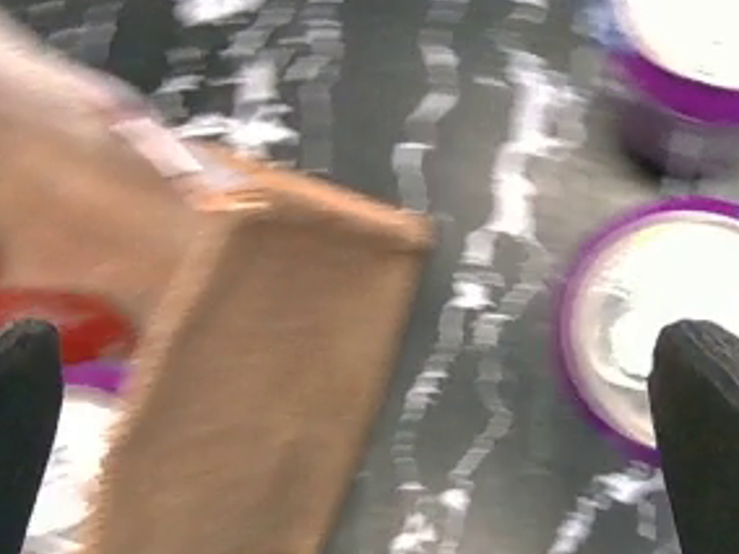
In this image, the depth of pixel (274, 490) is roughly 0.309 meters.
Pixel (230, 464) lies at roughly 0.272 meters from the camera.
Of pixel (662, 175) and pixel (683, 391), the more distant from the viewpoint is pixel (662, 175).
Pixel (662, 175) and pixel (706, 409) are 0.224 meters apart.
